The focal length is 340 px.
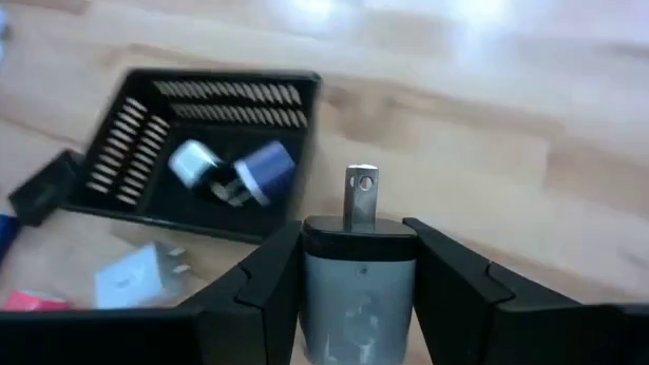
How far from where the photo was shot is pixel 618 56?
239 millimetres

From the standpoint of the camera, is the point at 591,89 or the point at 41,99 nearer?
the point at 591,89

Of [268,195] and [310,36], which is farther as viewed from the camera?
[310,36]

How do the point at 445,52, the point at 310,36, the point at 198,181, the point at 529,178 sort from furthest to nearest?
the point at 310,36 → the point at 445,52 → the point at 198,181 → the point at 529,178

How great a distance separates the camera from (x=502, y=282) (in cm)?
6.4

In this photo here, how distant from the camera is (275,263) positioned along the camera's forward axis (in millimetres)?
76

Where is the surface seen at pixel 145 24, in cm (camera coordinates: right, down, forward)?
(-19.1, -16.8, 36.4)

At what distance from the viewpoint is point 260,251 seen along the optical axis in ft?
0.270

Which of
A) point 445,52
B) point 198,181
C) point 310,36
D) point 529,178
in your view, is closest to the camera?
point 529,178

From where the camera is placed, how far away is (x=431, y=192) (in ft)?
0.745

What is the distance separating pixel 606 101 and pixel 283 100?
0.220m

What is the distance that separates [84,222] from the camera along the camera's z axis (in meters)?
0.278

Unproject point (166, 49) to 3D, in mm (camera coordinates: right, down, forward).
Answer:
(-158, -133, 341)

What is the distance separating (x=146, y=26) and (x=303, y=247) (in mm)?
376

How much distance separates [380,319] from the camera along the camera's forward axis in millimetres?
82

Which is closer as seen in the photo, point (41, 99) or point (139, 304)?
point (139, 304)

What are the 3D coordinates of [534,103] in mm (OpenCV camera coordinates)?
(148, -55, 237)

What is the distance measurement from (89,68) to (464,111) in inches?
14.51

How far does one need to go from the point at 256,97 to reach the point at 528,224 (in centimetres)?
19.7

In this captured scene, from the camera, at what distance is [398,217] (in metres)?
0.225

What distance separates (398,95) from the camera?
263mm

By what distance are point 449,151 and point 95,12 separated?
0.421 meters

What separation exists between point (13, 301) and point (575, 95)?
1.336 feet
